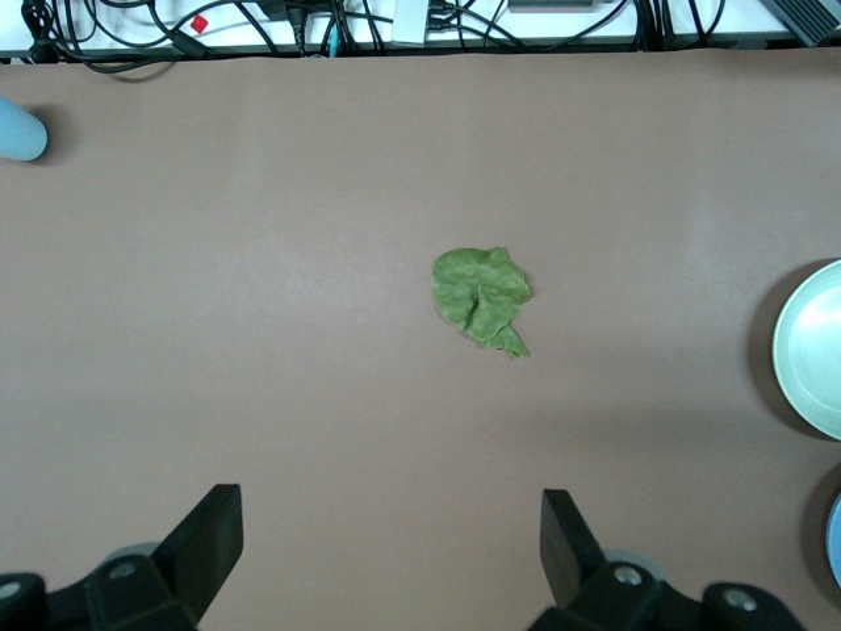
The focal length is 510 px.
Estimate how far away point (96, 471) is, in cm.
62.6
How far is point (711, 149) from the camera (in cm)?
55.7
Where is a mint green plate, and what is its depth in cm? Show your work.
Location: (807, 335)
Edges: (806, 279), (806, 421)
Apparent size = 421 - 279 = 142 px
Actual size ≈ 14.8 cm
Depth = focal length * actual size / apparent size = 510 * 14.8 / 142 = 53.2 cm
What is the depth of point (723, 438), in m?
0.556
